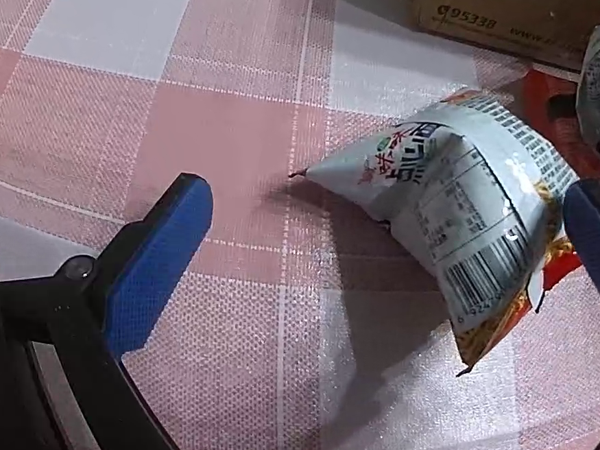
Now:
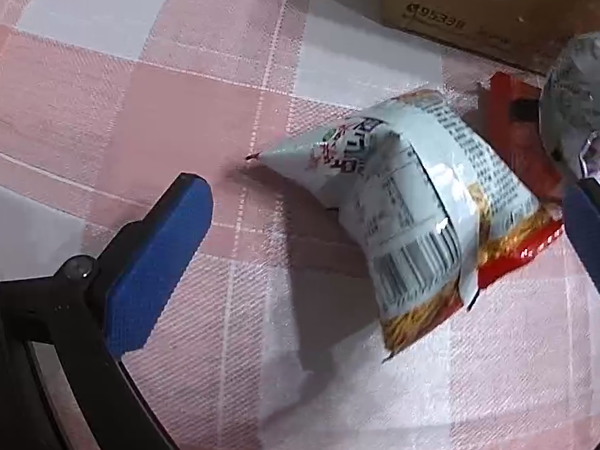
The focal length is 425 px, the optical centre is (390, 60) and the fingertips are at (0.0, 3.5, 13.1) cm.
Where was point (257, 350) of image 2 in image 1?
[315, 378]
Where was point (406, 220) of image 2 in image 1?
[477, 225]
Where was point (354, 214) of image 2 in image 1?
[414, 225]
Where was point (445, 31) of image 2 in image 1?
[476, 32]
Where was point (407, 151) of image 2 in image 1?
[471, 153]
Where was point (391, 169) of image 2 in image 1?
[456, 173]
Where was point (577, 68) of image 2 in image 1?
out of view
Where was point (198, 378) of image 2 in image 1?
[254, 410]
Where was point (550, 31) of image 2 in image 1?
[581, 25]
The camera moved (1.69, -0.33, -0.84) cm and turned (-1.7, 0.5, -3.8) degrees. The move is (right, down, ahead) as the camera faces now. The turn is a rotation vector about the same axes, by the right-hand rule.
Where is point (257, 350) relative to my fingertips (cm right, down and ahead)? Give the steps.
In image 1: (315, 378)
Lens distortion: too large to triangulate
Depth by eye ≈ 13.3 cm
Right of the camera ≈ -5.3 cm
Down from the camera ≈ 11.5 cm
Offset = (right, down, depth) − fingertips = (-5.3, 11.5, 13.3) − (0.0, 3.5, 13.1) = (-5.3, 8.0, 0.2) cm
If I closed now, would that point be between the fingertips? no
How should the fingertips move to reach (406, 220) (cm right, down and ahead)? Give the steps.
In image 1: (477, 225)
Lens distortion: large, but it has little effect on this depth
Without the rotation = (477, 225) rotated by (1.7, -0.5, 3.8) degrees = (462, 216)
Disparity in x = 462 − 406 = 56 px
Pixels from centre = 462 − 390 = 72 px
Depth = (focal length × move right − pixels from centre × move ahead) / disparity = (425 × 1.69 − 72 × (-0.84)) / 56 = (718.25 − (-60.48)) / 56 = 778.73 / 56 = 13.9 cm
Right of the camera ≈ 0.6 cm
Down from the camera ≈ 5.5 cm
Offset = (right, down, depth) − fingertips = (0.6, 5.5, 13.9) − (0.0, 3.5, 13.1) = (0.6, 2.0, 0.8) cm
If I closed now, would that point be between the fingertips? no
